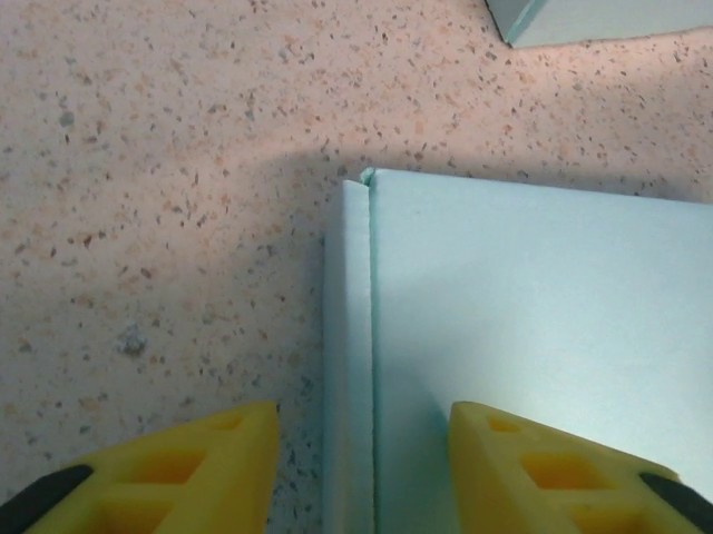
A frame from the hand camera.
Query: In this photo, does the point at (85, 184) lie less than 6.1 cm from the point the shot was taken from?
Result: No
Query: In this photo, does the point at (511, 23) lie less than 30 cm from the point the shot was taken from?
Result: Yes
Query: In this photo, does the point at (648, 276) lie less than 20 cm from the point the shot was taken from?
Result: Yes
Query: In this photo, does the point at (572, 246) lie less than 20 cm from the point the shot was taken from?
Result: Yes
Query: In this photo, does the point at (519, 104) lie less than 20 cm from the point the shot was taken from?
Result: Yes
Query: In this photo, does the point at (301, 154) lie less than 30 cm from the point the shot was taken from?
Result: Yes
